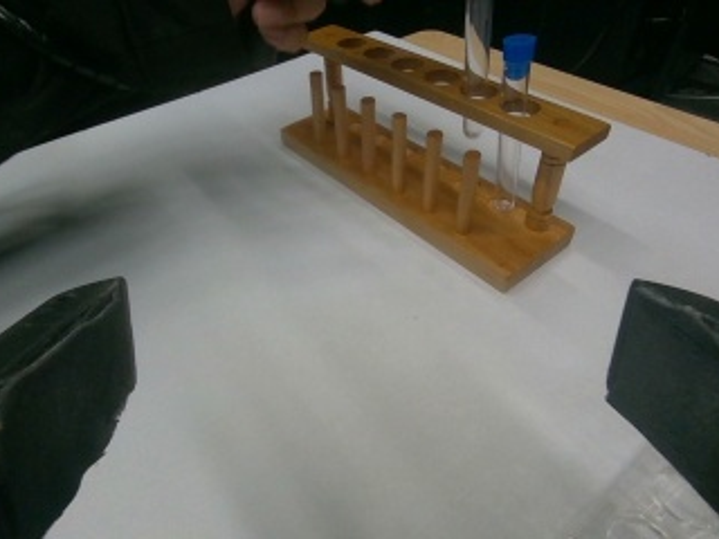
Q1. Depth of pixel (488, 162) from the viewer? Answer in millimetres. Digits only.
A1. 405

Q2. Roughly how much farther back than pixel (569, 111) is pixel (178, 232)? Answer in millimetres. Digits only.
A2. 67

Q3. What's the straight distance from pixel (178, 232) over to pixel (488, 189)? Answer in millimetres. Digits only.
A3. 225

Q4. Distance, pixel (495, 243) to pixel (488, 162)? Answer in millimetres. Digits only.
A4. 121

